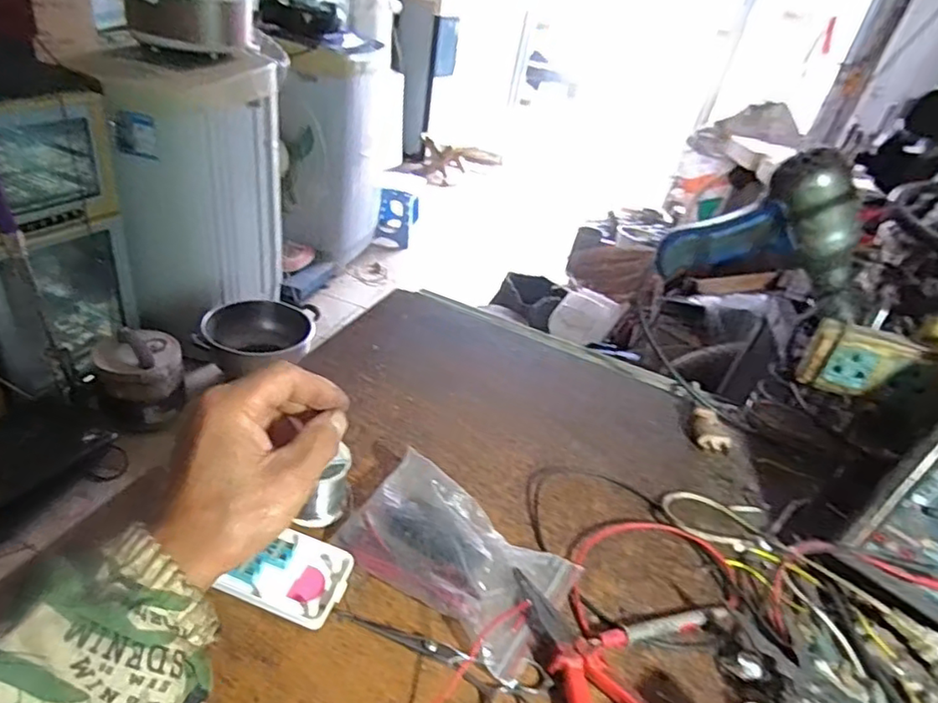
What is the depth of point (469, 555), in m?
0.417
